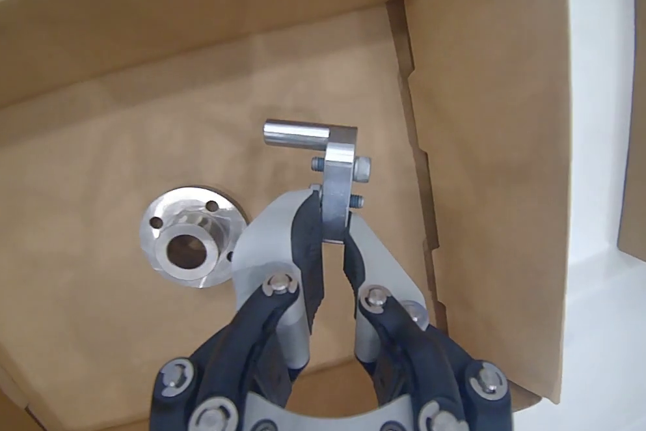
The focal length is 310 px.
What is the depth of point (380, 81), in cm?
16.0
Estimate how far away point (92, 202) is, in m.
0.161
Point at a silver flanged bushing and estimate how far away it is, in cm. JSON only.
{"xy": [190, 230], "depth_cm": 15.4}
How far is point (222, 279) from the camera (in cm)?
17.8
